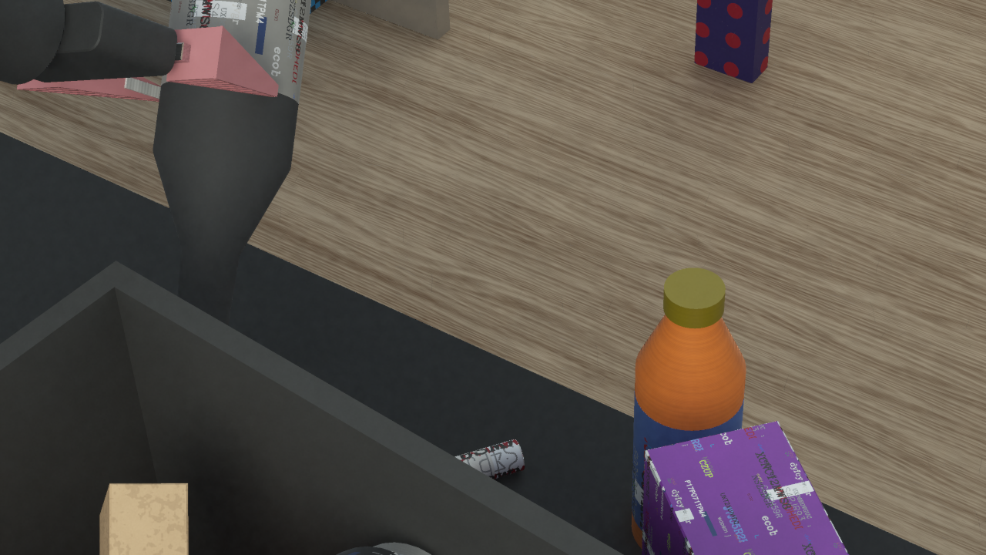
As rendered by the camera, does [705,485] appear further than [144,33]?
No

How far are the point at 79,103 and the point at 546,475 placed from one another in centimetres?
181.1

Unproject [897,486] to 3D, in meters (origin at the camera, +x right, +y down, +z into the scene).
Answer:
(0.455, 0.234, 2.167)

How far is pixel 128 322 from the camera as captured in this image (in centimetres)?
90.2

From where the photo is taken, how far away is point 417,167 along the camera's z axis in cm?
262.1

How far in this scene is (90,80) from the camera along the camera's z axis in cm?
103.6

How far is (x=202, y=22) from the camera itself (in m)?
1.035

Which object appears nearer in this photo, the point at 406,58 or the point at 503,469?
the point at 503,469

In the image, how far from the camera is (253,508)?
0.926m

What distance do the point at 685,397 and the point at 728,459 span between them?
89mm

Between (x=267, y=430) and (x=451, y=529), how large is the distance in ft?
0.357

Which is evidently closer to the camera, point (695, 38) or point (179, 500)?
point (179, 500)

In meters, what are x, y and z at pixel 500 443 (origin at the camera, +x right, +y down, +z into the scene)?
(0.004, 0.094, 1.088)

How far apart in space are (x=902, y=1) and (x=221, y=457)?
7.072 ft

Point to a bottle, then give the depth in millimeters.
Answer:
[228,143], 1026 millimeters

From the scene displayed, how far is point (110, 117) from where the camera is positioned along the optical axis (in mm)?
2727

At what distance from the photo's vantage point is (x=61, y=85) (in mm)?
1020

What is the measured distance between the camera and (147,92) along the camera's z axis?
106.8 centimetres
